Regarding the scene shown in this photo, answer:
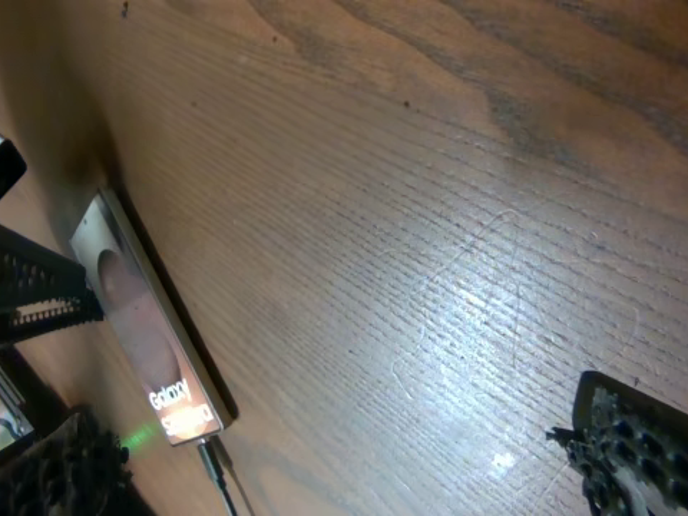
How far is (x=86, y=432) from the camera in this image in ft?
0.28

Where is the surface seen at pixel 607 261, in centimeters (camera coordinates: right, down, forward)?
(7.5, 0.1, 13.6)

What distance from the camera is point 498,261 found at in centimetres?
15.5

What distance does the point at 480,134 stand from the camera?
147 millimetres

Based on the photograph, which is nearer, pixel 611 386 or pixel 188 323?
pixel 611 386

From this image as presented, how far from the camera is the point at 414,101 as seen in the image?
157 mm

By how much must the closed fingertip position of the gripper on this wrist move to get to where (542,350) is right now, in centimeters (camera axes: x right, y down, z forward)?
(6.9, -0.4, 5.9)

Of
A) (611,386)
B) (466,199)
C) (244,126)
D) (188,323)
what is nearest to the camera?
(611,386)

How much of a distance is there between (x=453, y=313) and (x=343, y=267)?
4.9 cm

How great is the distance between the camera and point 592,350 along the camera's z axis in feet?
0.48

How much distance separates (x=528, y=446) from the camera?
0.543ft

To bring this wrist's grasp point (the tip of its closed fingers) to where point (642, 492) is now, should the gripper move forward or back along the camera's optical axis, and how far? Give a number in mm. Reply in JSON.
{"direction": "back", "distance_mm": 18}

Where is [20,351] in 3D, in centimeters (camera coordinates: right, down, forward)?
(-34.0, 9.9, 46.9)

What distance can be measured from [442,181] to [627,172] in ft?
0.17

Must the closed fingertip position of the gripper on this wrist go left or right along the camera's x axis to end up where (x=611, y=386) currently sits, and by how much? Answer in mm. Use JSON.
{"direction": "right", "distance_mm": 55}

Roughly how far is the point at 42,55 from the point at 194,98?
0.15 metres

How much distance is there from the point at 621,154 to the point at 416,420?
0.401ft

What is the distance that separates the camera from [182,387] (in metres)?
0.28

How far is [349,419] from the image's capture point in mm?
213

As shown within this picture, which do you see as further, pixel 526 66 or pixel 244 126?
pixel 244 126

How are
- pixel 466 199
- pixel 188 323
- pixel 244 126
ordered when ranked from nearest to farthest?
pixel 466 199 < pixel 244 126 < pixel 188 323

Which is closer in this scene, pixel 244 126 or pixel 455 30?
pixel 455 30

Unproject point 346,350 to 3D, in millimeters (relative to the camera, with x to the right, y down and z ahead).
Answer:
(1, 40, 204)

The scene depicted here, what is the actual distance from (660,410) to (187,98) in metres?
0.22

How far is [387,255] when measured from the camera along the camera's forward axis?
0.586ft

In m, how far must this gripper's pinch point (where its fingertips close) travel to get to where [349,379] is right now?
0.11

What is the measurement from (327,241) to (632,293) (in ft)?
0.35
